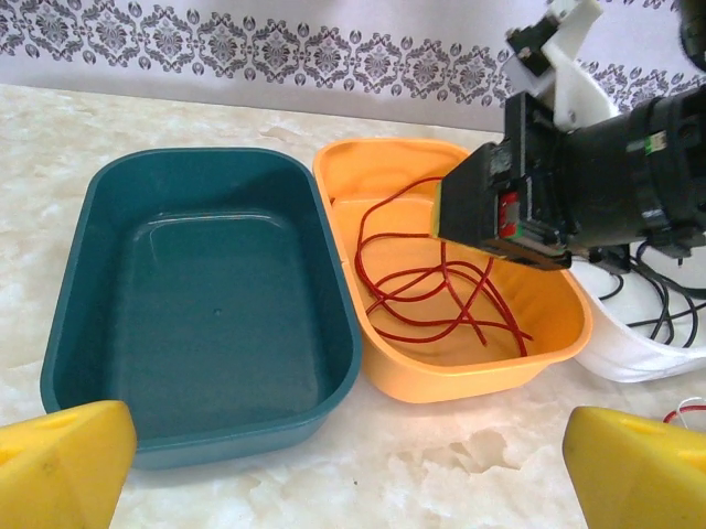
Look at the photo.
[request] Need depth of the white bin at (640, 355) from the camera. (in cm)
[reply] 28.8 centimeters
[request] Estimate depth: point (631, 144). (in cm)
[reply] 16.9 centimeters
[request] Compute the depth of point (528, 237) in camera coordinates. (in cm)
[reply] 19.1 centimeters
